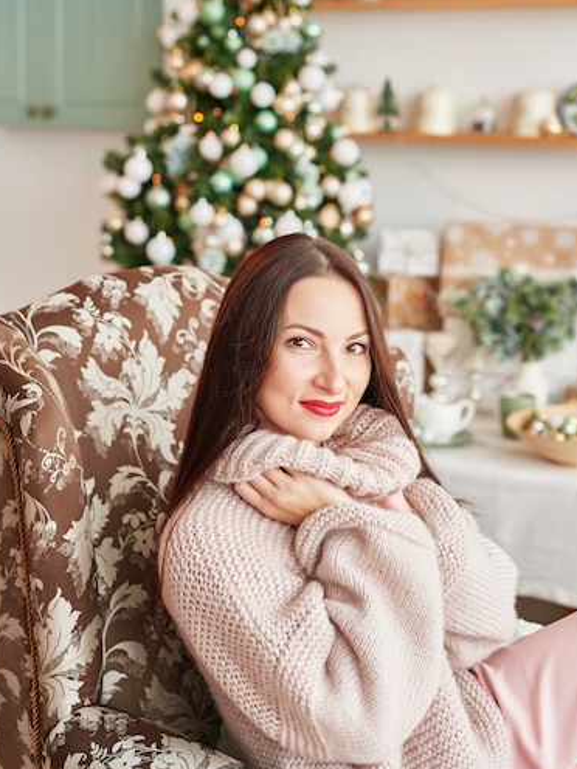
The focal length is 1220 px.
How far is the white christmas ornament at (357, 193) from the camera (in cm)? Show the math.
Opposite edges: (338, 201), (371, 186)
Physical span ≈ 10.8 cm
Span in the image = sqrt((371 - 338)^2 + (201 - 186)^2) = 36 px
Depth = focal length * physical span / span in the image = 1220 * 10.8 / 36 = 366.0 cm
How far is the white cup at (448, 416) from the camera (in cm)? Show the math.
Opposite edges: (413, 418), (474, 418)
Physical span ≈ 14.6 cm
Span in the image = 474 - 413 = 61 px
Depth = focal length * physical span / span in the image = 1220 * 14.6 / 61 = 292.0 cm
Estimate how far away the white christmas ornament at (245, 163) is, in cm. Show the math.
Opposite edges: (243, 143), (243, 179)
Physical span ≈ 10.0 cm
Span in the image = 179 - 143 = 36 px
Depth = focal length * physical span / span in the image = 1220 * 10.0 / 36 = 338.9 cm
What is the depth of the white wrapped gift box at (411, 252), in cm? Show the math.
Opposite edges: (377, 253), (439, 253)
Physical span ≈ 19.1 cm
Span in the image = 439 - 377 = 62 px
Depth = focal length * physical span / span in the image = 1220 * 19.1 / 62 = 375.8 cm
